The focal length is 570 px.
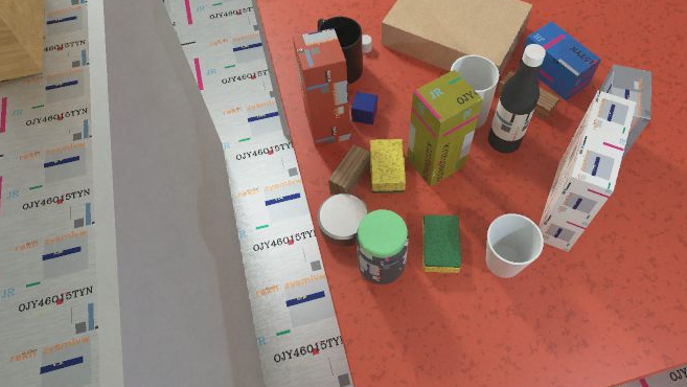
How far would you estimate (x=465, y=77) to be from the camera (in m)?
1.022

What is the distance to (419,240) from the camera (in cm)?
93.0

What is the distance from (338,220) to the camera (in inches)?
36.06

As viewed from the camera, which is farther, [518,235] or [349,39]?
[349,39]

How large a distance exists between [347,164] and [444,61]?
311 millimetres

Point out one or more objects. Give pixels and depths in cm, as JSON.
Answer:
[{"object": "box", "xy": [442, 127], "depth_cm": 82.5}, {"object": "sponge", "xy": [441, 244], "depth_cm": 89.3}, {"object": "block", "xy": [349, 171], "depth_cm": 94.6}]

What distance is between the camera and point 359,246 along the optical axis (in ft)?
2.691

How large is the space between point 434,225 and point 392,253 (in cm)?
14.0

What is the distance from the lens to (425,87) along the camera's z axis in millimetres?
842

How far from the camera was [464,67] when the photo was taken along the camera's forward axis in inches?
39.22

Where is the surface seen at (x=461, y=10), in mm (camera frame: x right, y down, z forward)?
(233, -359, 1092)

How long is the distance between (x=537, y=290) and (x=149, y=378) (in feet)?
1.904

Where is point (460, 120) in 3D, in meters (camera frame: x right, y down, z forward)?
(0.177, -0.110, 0.842)

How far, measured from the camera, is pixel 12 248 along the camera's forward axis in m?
1.637

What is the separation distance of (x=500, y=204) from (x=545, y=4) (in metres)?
0.507

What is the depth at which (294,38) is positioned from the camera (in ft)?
2.874
